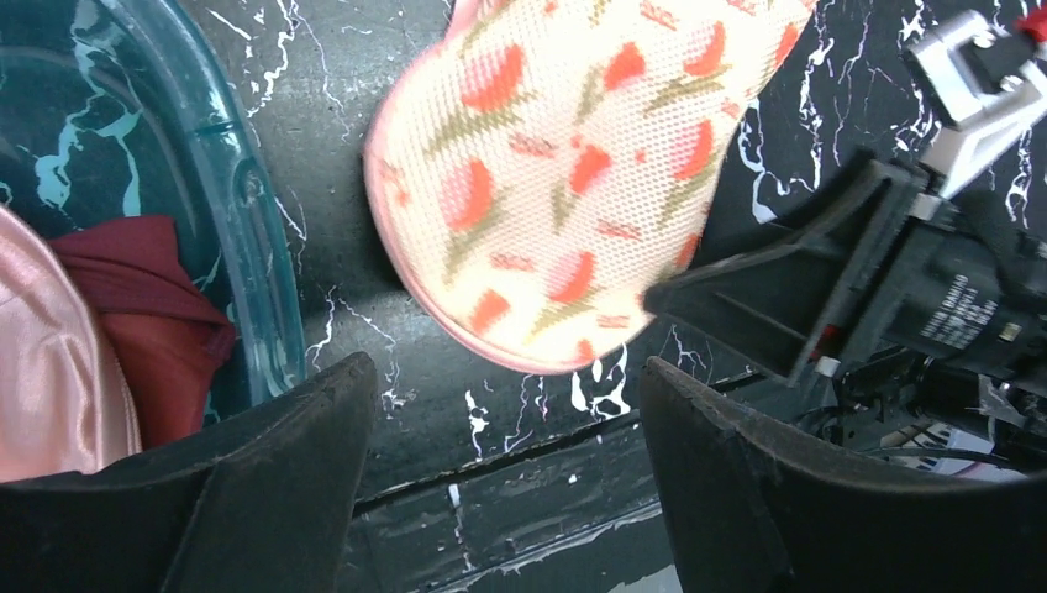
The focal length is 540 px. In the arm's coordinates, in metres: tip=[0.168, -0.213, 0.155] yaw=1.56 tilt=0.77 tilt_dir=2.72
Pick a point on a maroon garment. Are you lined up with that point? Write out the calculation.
Maroon garment: pixel (172, 334)
Spot straight below the gripper: (433, 306)
Offset right in the picture ≈ -0.103 m
Offset up in the picture ≈ -0.007 m
Picture right, in the arm's axes = (cos(yaw), sin(yaw)) = (cos(1.56), sin(1.56)) = (0.011, 1.000)
Picture up, in the arm's axes = (-sin(yaw), cos(yaw)) = (-1.000, 0.011)
Move = offset right × picture right + offset up × picture up = -0.103 × (0.011, 1.000) + (-0.007) × (-1.000, 0.011) = (0.006, -0.103) m
Goal = tip + move = (0.168, -0.213) + (0.006, -0.103) = (0.174, -0.316) m
Distance to move = √(0.006² + (-0.103)²) = 0.103 m
Lined up (within 0.02 m)? 0.103 ≥ 0.02, so no
